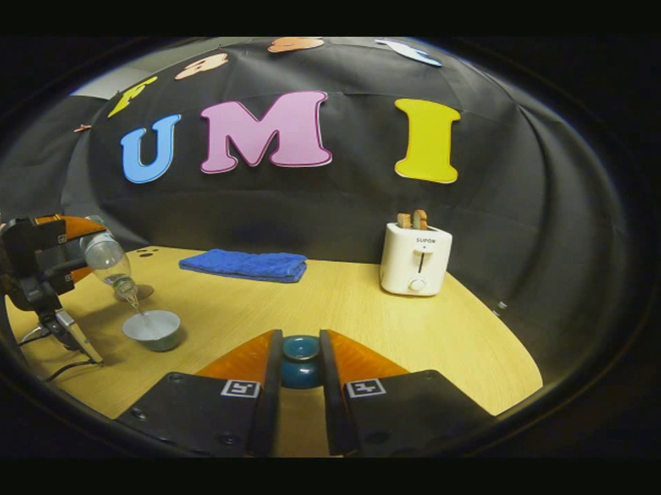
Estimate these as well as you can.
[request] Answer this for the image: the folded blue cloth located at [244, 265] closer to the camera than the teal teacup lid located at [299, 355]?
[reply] no
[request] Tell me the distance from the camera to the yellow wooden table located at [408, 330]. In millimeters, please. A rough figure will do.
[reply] 293
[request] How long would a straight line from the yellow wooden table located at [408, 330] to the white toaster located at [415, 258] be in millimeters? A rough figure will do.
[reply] 168
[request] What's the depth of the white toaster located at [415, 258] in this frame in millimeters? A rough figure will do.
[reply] 396
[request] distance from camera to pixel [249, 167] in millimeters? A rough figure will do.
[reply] 516
